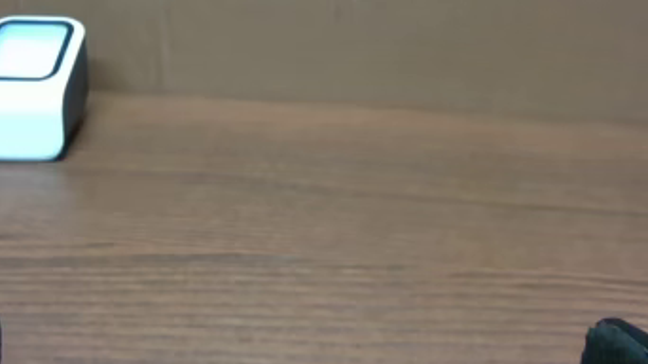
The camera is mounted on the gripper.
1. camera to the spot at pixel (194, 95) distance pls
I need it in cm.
Close to 63.4 cm.
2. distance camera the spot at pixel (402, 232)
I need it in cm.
It's about 44.7 cm away.
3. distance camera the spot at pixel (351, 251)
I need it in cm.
42.3 cm or so.
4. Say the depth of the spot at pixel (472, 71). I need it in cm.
Estimated at 61.1 cm.
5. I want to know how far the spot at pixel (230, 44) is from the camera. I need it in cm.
Roughly 60.7 cm from the viewpoint.
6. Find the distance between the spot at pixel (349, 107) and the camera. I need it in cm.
Depth: 63.0 cm.
